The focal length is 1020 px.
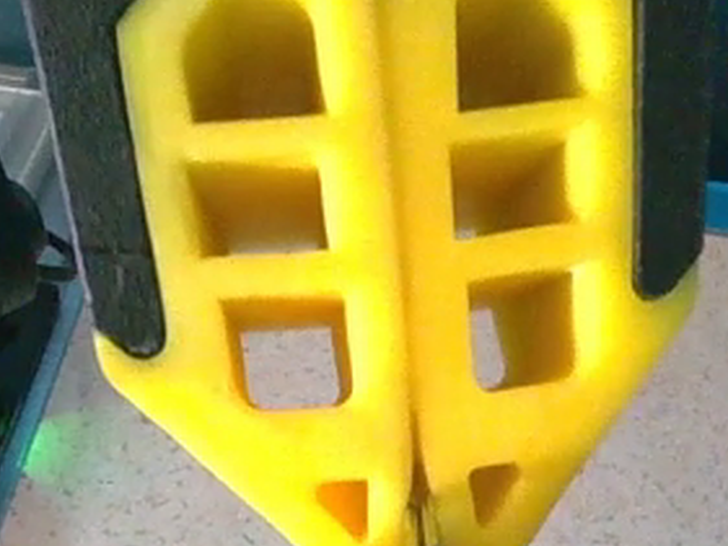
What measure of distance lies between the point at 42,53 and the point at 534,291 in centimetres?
4.6

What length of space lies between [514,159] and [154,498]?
1.262ft

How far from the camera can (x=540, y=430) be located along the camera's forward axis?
89 millimetres

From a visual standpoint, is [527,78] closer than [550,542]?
Yes

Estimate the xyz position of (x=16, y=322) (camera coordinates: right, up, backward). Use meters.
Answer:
(-0.170, -0.024, -0.492)

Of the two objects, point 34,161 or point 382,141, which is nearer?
point 382,141

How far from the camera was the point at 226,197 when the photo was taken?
0.09 meters

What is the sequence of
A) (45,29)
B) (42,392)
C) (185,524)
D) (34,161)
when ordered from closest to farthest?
(45,29) < (185,524) < (42,392) < (34,161)

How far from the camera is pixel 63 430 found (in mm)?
462

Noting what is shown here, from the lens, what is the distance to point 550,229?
0.09m

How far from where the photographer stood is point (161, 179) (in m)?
0.08

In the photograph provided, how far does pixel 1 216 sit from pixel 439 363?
31.4 cm

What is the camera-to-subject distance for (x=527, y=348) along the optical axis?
0.314 feet

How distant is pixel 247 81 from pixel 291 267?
0.02 m

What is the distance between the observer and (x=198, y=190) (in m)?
0.08

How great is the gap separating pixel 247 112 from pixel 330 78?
1.2 centimetres

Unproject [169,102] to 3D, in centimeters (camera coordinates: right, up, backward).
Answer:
(-1.5, 1.3, -7.9)

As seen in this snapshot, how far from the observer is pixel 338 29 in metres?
0.08

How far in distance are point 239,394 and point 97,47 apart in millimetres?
30

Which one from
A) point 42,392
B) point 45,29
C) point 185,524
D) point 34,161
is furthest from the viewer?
point 34,161

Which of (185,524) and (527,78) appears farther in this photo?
(185,524)

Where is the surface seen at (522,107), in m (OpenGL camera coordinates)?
(0.013, 0.013, -0.083)

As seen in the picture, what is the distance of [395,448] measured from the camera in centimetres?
8.7
